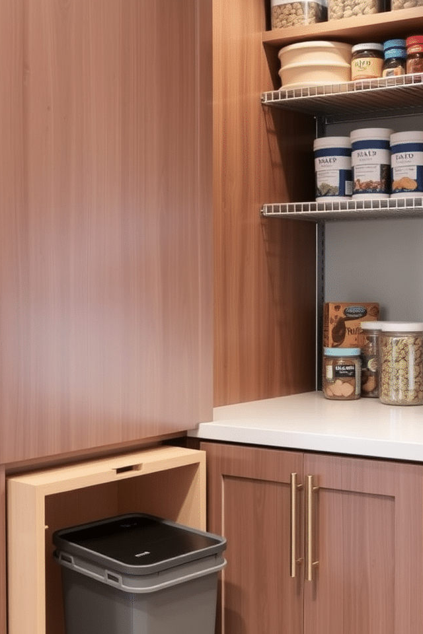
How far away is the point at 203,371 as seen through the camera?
7.32 ft

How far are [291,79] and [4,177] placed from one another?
107 cm

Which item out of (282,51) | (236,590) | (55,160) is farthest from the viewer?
(282,51)

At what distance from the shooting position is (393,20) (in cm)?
231

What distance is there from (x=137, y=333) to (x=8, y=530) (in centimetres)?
49

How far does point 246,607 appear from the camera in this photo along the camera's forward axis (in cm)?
215

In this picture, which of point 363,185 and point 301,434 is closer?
point 301,434

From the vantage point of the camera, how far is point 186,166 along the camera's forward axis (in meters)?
2.17

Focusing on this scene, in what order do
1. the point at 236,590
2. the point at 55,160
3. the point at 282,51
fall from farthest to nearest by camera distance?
the point at 282,51
the point at 236,590
the point at 55,160

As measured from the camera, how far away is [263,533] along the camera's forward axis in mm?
2122

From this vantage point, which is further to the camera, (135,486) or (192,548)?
(135,486)

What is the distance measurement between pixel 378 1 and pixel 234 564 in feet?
4.64

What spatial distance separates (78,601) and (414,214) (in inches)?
53.8

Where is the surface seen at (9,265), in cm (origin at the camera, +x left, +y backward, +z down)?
(37, -176, -10)

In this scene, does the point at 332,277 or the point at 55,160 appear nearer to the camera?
the point at 55,160

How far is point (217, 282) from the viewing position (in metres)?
2.43

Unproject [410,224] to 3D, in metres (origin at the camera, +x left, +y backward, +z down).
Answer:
(-0.56, -2.69, -0.26)

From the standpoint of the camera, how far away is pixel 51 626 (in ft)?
7.20

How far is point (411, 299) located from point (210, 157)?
2.60ft

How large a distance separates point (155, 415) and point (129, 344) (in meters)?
0.18

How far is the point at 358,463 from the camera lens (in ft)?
6.46

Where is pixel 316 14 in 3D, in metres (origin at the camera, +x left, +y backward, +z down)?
(-0.28, -2.52, -0.80)

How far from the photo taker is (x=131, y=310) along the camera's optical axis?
6.64 ft
